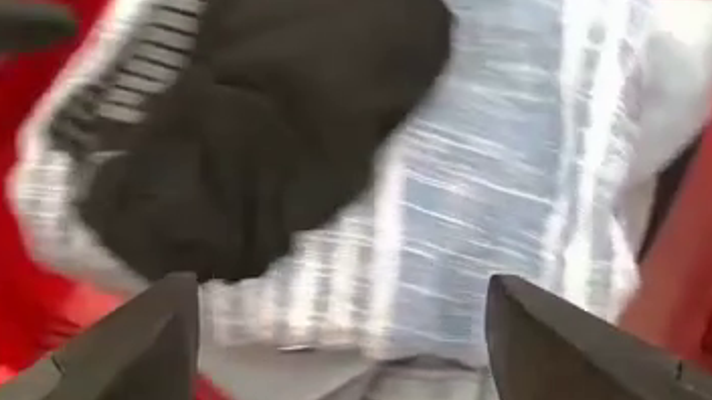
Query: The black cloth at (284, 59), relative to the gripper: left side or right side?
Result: Left, as far as I can tell.
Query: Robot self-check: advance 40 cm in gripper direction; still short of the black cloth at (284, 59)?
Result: No
